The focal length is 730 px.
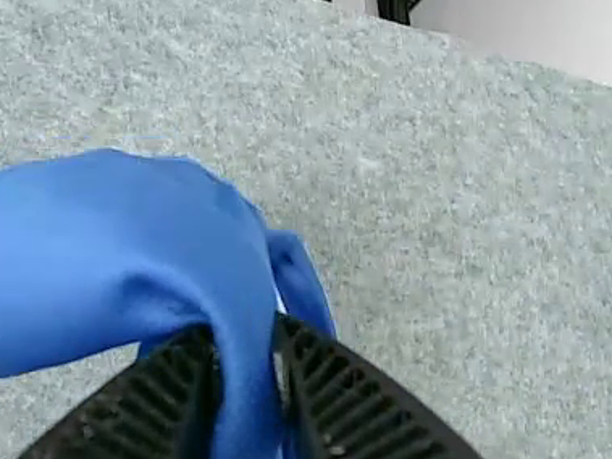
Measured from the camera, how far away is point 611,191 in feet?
1.61

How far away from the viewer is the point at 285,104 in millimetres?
424

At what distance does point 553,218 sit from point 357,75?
0.15 m

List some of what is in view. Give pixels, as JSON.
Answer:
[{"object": "blue shirt", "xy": [76, 257]}]

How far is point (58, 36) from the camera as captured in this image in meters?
0.39

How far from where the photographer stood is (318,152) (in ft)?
1.38

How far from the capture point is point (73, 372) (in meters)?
0.33

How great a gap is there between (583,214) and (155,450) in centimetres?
43.0

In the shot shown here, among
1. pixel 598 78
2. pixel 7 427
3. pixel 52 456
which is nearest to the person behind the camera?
pixel 52 456

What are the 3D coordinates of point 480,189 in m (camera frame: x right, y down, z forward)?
(0.106, -0.024, 0.452)

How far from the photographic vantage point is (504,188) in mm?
460

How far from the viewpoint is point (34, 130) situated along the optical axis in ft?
1.19

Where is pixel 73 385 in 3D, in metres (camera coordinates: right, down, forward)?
(-0.102, 0.069, 0.324)

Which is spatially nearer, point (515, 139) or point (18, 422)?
point (18, 422)

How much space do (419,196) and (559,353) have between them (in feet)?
0.39

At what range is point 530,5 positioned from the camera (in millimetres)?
868

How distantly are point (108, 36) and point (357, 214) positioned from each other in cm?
16.9

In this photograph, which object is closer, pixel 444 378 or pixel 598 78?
pixel 444 378
